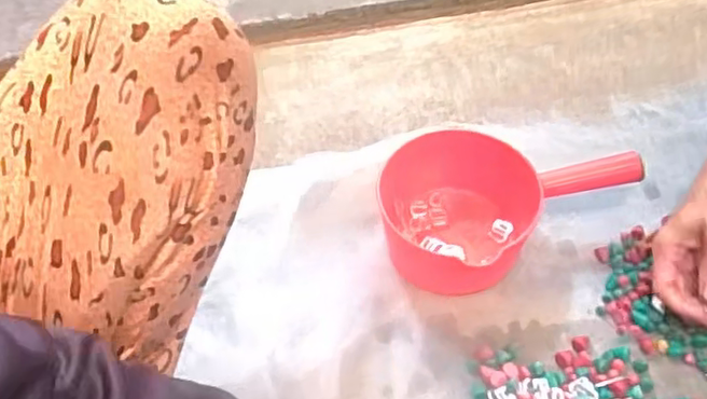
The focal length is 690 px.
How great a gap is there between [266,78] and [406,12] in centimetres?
25.3

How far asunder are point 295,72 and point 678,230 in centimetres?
64.5

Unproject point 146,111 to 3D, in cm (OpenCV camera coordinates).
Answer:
(-10.4, -4.4, 34.3)

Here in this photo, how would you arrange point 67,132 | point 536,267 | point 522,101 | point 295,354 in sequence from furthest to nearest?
point 522,101 > point 536,267 > point 295,354 > point 67,132

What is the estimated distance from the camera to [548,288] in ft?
2.180

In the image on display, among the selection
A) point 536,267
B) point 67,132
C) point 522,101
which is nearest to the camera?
point 67,132

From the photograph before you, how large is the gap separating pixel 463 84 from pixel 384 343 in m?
0.514

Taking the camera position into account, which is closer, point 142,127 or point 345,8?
point 142,127

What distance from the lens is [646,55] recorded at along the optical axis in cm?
105.0

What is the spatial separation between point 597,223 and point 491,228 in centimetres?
10.7

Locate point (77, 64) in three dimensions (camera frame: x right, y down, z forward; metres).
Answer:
(-0.138, -0.068, 0.344)

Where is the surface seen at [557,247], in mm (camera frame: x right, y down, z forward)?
(203, 48, 685)

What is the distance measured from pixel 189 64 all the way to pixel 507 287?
16.75 inches

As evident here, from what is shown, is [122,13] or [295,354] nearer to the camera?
[122,13]

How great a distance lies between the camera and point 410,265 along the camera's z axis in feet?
2.028

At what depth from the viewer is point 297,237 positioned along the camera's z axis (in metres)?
0.665

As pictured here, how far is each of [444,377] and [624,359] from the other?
15.9cm

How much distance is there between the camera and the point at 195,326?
1.910 ft

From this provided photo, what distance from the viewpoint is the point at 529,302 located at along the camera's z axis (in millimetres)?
658

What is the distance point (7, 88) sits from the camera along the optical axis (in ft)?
1.165

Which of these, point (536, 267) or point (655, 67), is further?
point (655, 67)

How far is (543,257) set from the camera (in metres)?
0.681

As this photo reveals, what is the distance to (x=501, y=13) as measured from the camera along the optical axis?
1.133m
